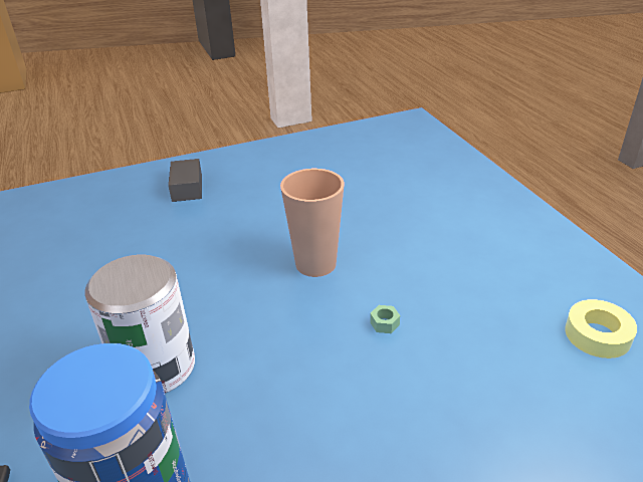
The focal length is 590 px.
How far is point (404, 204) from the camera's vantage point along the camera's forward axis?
2.522 ft

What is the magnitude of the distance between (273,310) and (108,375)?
26.6 cm

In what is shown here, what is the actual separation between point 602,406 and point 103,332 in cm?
42.5

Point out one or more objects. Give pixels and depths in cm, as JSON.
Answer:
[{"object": "jar", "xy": [105, 419], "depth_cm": 33.5}, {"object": "box", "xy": [185, 180], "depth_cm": 78.2}, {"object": "nut", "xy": [387, 314], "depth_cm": 59.6}, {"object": "can", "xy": [144, 313], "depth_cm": 46.9}]

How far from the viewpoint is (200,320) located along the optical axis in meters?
0.60

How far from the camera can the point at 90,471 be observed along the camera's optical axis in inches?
13.47

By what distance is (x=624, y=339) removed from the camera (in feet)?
1.77

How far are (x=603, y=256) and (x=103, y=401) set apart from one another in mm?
557

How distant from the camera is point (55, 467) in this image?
0.35m

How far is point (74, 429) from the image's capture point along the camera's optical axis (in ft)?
1.08

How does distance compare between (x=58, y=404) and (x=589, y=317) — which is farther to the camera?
(x=589, y=317)

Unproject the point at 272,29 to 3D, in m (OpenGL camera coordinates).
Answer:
(-0.203, 0.880, -2.457)

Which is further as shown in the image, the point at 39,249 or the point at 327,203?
the point at 39,249

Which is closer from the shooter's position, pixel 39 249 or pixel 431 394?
pixel 431 394

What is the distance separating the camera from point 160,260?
1.668 ft

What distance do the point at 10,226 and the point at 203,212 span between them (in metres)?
0.24

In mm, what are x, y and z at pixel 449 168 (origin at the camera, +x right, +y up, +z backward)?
(182, 104, -841)

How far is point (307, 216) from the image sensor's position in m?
0.60
